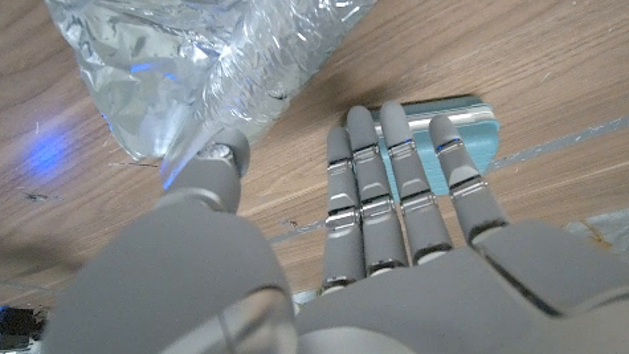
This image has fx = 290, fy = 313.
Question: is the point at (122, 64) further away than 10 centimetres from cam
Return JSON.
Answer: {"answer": true}

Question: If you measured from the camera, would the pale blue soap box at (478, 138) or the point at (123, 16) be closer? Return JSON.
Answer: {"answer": "point at (123, 16)"}

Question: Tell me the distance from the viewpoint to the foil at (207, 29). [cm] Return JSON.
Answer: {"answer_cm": 18.3}

